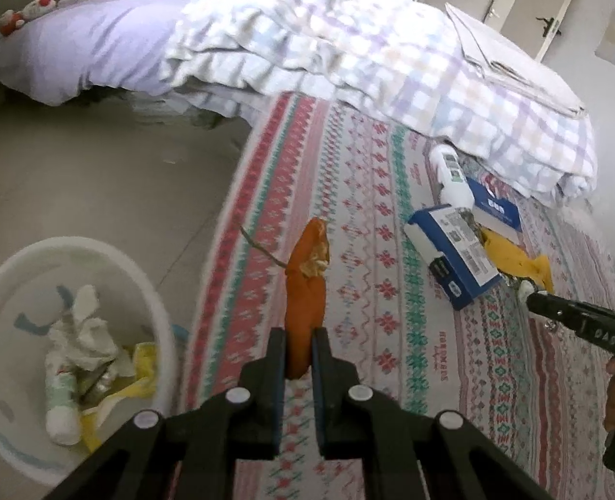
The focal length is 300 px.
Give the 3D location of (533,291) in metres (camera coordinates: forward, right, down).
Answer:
(0.224, 0.219, 0.037)

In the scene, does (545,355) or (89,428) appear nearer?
(89,428)

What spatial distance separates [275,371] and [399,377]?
0.408ft

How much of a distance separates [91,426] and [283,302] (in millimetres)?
209

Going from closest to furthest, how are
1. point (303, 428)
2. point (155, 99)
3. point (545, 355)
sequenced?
point (303, 428)
point (545, 355)
point (155, 99)

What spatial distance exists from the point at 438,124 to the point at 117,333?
40.7 centimetres

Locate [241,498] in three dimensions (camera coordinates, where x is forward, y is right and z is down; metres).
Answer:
(0.112, -0.034, 0.130)

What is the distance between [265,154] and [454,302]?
21.3cm

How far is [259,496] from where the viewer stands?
11.5cm

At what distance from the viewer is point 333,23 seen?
311mm

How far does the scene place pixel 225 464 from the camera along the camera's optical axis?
0.049 m

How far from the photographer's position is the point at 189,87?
0.390 metres

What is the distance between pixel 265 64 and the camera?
1.074 feet

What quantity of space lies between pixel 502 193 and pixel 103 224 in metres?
0.734

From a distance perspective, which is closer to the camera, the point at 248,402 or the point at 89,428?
the point at 248,402

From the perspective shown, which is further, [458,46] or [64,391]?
[458,46]

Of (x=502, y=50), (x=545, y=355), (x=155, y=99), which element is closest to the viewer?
(x=545, y=355)

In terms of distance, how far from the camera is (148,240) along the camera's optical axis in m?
0.530

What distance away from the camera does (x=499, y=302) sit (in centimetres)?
24.0

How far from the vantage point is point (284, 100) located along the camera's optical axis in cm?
31.7

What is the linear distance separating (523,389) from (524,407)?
16 mm

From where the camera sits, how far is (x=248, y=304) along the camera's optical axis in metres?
0.181

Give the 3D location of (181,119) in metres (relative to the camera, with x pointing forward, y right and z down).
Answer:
(0.734, -0.355, -0.377)
